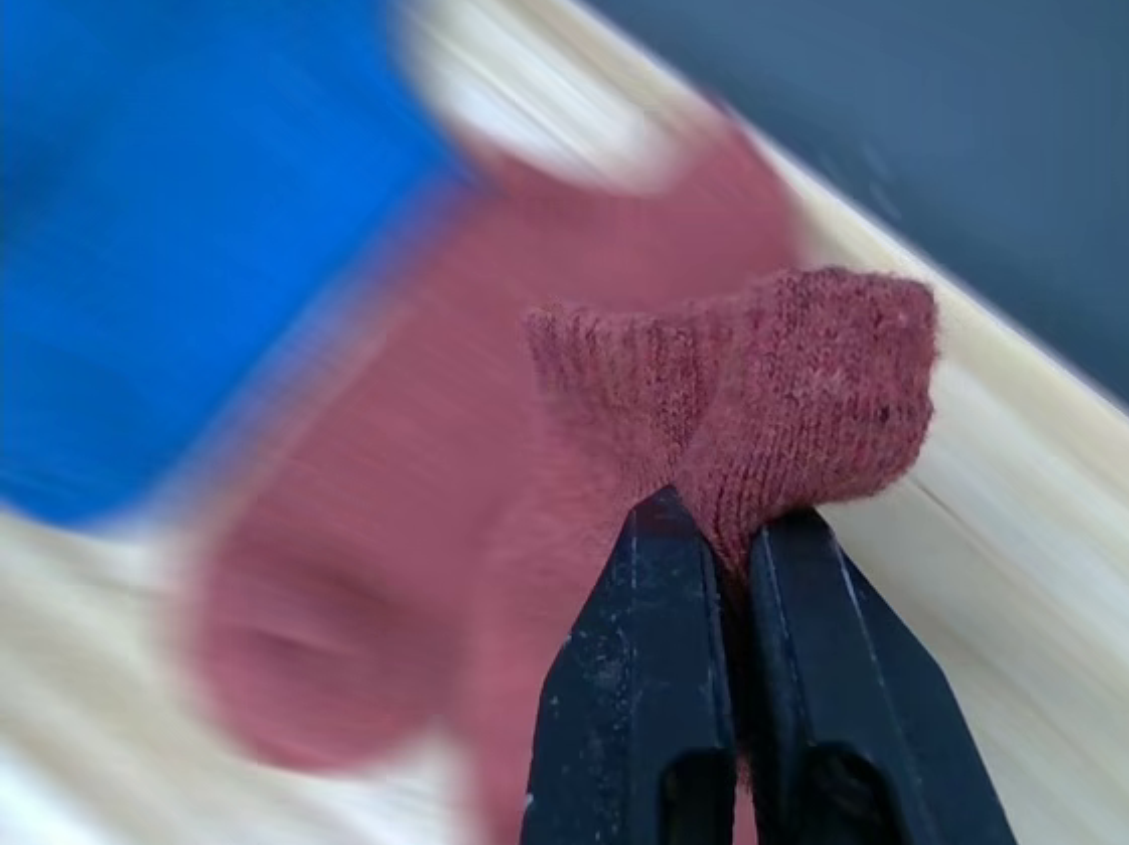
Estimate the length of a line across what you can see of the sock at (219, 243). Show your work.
True span: about 6.7 cm
Edges: (103, 130), (294, 315)
Span in the image = sqrt((294 - 103)^2 + (315 - 130)^2) = 266 px
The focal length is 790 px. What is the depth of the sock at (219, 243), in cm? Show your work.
Depth = focal length * true span / span in the image = 790 * 6.7 / 266 = 19.9 cm
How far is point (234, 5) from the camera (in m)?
0.191
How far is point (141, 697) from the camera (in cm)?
19.1
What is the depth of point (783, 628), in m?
0.066
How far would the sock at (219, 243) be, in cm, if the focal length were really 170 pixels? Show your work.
Depth = focal length * true span / span in the image = 170 * 6.7 / 266 = 4.3 cm
